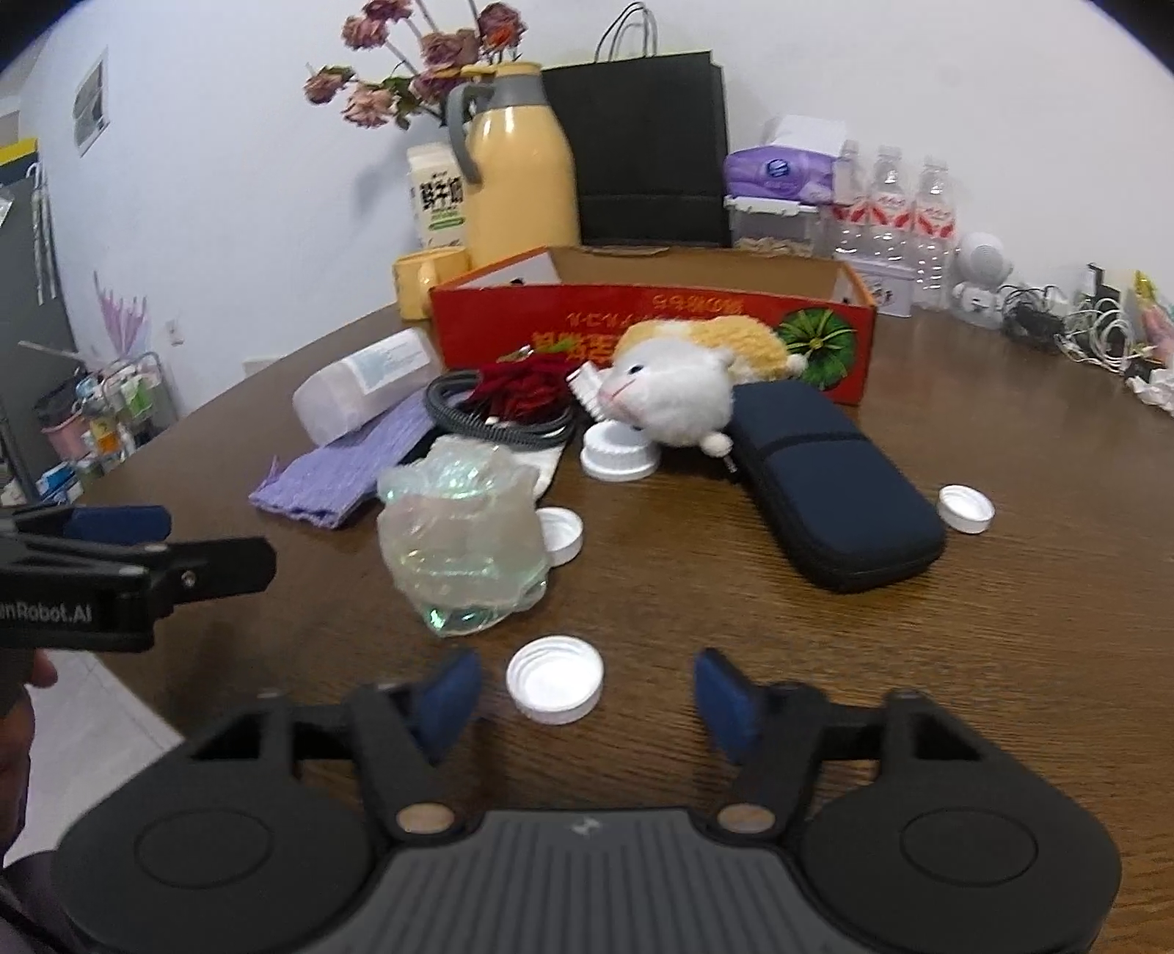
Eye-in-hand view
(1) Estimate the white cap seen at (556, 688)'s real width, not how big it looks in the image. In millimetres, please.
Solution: ~31 mm.
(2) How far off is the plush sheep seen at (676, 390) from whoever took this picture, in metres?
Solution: ~0.229 m.
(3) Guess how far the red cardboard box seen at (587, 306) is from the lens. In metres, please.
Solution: ~0.350 m.
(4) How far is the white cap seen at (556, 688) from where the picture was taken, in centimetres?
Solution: ~16.1 cm.
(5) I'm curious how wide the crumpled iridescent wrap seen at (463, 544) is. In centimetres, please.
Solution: ~5.4 cm.
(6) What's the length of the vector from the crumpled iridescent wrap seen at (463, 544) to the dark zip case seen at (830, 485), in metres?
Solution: ~0.144 m.
